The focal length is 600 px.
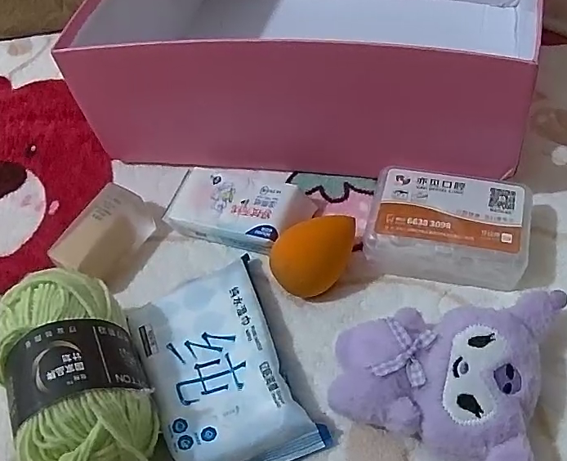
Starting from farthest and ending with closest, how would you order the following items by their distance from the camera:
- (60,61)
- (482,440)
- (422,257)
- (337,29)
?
(337,29)
(60,61)
(422,257)
(482,440)

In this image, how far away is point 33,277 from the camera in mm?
313

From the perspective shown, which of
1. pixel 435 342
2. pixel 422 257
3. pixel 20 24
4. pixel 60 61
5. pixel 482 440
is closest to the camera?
pixel 482 440

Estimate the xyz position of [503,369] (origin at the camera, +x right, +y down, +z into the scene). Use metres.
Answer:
(0.101, 0.063, 0.263)

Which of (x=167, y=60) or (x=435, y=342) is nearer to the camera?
(x=435, y=342)

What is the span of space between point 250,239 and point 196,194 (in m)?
0.053

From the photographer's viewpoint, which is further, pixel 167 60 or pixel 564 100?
pixel 564 100

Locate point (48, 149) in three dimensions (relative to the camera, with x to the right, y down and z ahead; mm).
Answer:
(-189, -70, 462)

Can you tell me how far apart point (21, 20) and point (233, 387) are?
0.452 metres

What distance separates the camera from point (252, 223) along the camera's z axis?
1.182 feet

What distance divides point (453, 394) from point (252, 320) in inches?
4.59

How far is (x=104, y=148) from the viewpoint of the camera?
16.76 inches

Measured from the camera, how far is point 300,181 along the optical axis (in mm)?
396

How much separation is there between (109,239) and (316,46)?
0.174 m

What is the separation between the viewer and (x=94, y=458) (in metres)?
0.253

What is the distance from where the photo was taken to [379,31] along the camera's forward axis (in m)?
0.464

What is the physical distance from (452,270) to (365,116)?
0.099 meters

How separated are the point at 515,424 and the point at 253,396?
128 mm

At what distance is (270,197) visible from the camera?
14.49 inches

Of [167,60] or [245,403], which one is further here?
[167,60]

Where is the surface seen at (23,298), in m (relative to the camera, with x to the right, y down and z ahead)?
(-0.141, 0.030, 0.305)

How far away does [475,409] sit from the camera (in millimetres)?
254

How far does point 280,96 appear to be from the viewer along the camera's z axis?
341mm
